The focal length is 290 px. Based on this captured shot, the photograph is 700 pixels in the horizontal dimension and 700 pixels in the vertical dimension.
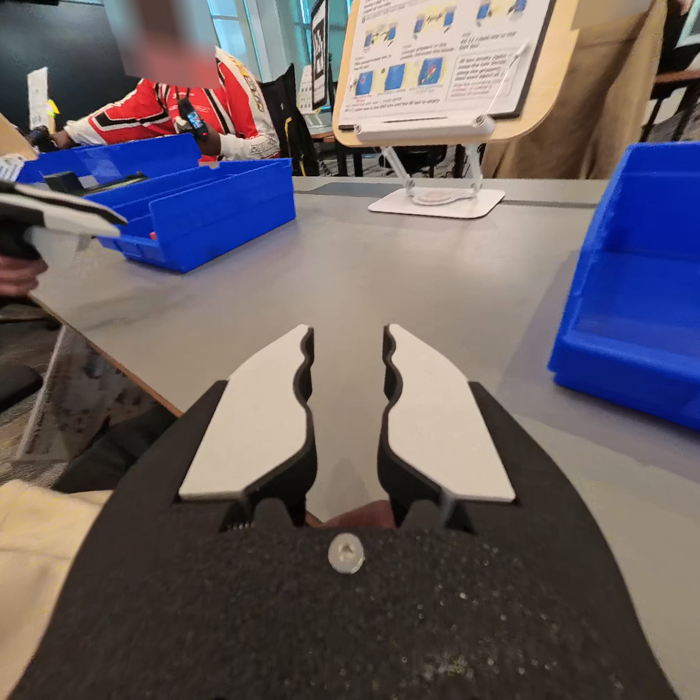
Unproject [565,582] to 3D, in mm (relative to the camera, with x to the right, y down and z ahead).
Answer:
(36, 39, 49)

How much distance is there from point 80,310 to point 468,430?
50.5 centimetres

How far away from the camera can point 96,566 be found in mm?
51

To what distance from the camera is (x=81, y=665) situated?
38 mm

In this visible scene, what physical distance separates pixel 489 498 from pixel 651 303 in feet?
1.054

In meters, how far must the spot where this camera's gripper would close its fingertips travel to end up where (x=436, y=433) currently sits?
0.078

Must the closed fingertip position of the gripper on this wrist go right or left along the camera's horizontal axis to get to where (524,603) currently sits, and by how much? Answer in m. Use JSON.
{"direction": "right", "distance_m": 0.027}

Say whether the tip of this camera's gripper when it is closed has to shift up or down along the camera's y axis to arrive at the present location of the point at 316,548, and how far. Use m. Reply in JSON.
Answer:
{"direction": "down", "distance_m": 0.043}

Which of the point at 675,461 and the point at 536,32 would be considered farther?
the point at 536,32

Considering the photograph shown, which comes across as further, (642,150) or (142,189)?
(142,189)

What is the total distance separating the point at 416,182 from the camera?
0.717 metres

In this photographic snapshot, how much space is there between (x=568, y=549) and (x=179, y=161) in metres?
1.312

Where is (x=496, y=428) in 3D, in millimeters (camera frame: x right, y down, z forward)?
(39, 21, 77)

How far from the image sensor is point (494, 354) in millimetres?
240

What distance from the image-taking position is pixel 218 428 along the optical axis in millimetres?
76

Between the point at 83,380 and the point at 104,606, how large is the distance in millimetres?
817

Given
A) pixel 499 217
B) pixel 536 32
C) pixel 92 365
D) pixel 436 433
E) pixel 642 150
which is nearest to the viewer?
pixel 436 433

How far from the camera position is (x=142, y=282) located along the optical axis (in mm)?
440

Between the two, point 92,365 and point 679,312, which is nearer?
point 679,312

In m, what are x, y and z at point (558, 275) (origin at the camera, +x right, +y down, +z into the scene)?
(0.227, -0.081, 0.319)

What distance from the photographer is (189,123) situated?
105.8 cm

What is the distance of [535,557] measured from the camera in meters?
0.052

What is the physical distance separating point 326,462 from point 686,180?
0.433m

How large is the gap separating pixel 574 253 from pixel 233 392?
1.395 feet

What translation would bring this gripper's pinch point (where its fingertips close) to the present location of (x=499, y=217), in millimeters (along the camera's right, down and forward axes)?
(242, -205, 331)

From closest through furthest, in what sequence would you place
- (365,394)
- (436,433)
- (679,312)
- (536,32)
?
(436,433) < (365,394) < (679,312) < (536,32)

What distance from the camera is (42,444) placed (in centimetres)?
61.8
